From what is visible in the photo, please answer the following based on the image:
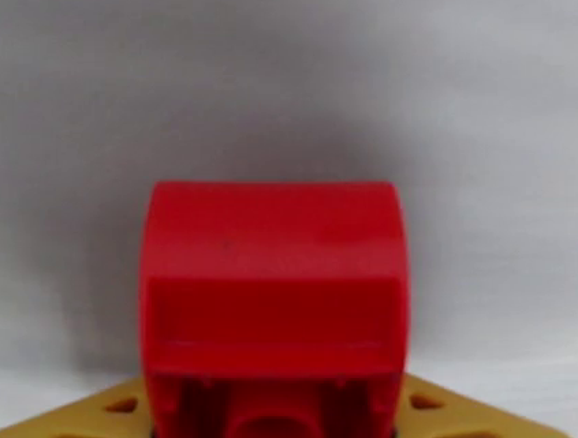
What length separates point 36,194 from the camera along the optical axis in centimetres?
8.4

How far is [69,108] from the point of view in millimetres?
79

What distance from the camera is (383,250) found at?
6.6 centimetres

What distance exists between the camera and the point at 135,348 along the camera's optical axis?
9.9 cm

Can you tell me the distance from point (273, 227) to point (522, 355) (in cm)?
7.7

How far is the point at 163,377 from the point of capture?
6.9cm

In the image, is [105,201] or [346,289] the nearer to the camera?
[346,289]

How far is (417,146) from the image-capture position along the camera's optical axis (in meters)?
0.09

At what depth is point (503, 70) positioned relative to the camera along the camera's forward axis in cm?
8.6

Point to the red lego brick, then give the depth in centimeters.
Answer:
(272,300), 6.4 centimeters

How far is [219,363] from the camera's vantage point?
65 mm

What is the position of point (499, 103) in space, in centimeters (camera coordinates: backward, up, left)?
(-8.9, 1.8, -3.5)

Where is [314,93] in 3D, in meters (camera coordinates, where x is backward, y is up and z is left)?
(-0.083, 0.018, -0.004)

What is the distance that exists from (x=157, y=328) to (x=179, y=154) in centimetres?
3.0

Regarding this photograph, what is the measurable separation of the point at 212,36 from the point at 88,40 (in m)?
0.02

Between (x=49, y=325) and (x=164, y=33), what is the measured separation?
5.5cm

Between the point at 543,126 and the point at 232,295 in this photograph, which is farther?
the point at 543,126

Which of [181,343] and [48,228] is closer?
[181,343]
